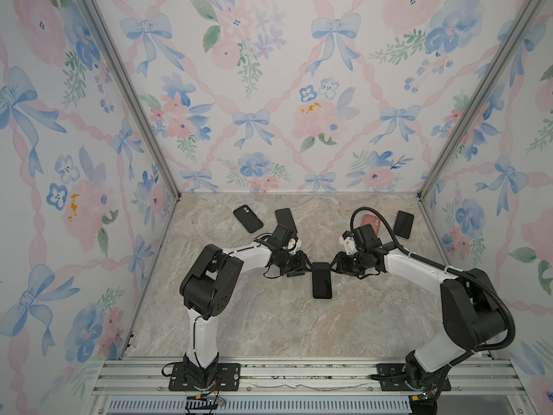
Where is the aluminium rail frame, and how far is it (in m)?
(268, 386), 0.746 m
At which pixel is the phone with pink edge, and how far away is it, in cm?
(281, 215), 115.6 cm
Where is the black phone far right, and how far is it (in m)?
(402, 226), 1.115 m
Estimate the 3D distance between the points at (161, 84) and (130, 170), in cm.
31.4
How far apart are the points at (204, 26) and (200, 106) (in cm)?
25.2
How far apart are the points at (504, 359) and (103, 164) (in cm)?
136.6
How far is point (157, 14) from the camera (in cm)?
73.4
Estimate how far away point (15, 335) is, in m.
0.514
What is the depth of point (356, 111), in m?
0.962
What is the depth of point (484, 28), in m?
0.757
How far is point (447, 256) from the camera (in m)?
1.079
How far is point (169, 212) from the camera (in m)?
1.218
